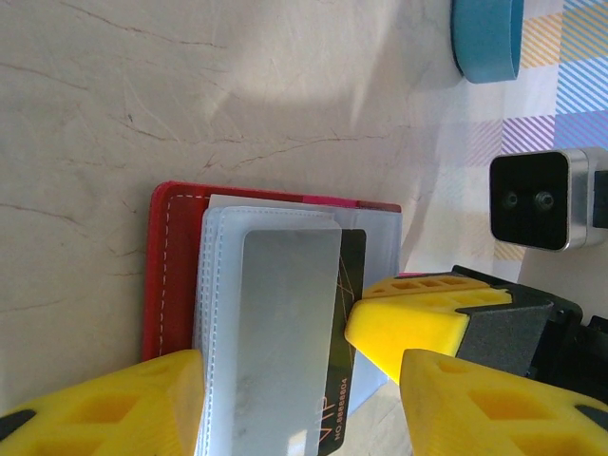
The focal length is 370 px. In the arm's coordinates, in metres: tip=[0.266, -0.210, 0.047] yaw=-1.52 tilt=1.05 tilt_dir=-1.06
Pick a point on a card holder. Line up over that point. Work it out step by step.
Card holder: pixel (267, 260)
Going straight down, the gripper lands at: (253, 357)
Gap right in the picture ≈ 0.003 m
Gap up in the picture ≈ 0.027 m
Picture right, in the arm's axes = (cos(yaw), sin(yaw)) = (cos(-1.52), sin(-1.52)) = (0.051, -0.999)
Picture up, in the arm's axes = (-sin(yaw), cos(yaw)) = (0.999, 0.051)
Move = gap right × picture right + gap up × picture up = 0.003 × (0.051, -0.999) + 0.027 × (0.999, 0.051) = (0.027, -0.002) m
New position = tip + move = (0.266, -0.210) + (0.027, -0.002) = (0.293, -0.212) m
Distance to move = √(0.027² + (-0.002)²) = 0.027 m
Lined up before the move (within 0.02 m)? 0.027 ≥ 0.02, so no
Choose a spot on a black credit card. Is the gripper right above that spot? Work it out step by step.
Black credit card: pixel (349, 289)
Going straight down, the gripper lands at: (253, 357)
Gap right in the picture ≈ 0.046 m
Gap up in the picture ≈ 0.012 m
Picture right, in the arm's axes = (cos(yaw), sin(yaw)) = (cos(-1.52), sin(-1.52)) = (0.051, -0.999)
Picture up, in the arm's axes = (-sin(yaw), cos(yaw)) = (0.999, 0.051)
Move = gap right × picture right + gap up × picture up = 0.046 × (0.051, -0.999) + 0.012 × (0.999, 0.051) = (0.014, -0.045) m
New position = tip + move = (0.266, -0.210) + (0.014, -0.045) = (0.280, -0.255) m
Distance to move = √(0.014² + (-0.045)²) = 0.047 m
Lined up (within 0.02 m)? 0.047 ≥ 0.02, so no
